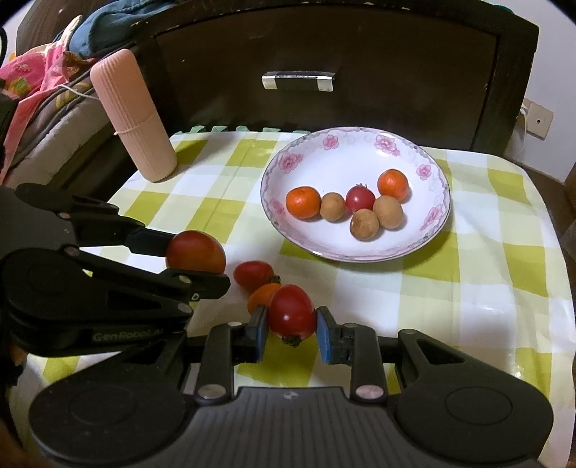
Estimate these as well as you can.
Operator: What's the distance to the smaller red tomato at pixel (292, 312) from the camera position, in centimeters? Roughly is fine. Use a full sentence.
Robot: The camera sees the smaller red tomato at pixel (292, 312) at a depth of 13 centimeters.
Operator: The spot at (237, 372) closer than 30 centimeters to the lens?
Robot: Yes.
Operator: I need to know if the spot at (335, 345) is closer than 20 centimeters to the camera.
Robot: Yes.
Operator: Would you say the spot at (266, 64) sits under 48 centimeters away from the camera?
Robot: Yes.
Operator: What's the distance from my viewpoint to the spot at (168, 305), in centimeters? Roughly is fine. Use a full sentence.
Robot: The depth at the spot at (168, 305) is 11 centimeters.
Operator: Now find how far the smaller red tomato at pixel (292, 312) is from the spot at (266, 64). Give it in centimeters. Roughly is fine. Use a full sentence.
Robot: The straight-line distance between the spot at (266, 64) and the smaller red tomato at pixel (292, 312) is 31 centimeters.
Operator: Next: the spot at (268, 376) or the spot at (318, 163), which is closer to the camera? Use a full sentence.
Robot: When the spot at (268, 376) and the spot at (318, 163) are compared by distance to the camera, the closer is the spot at (268, 376).
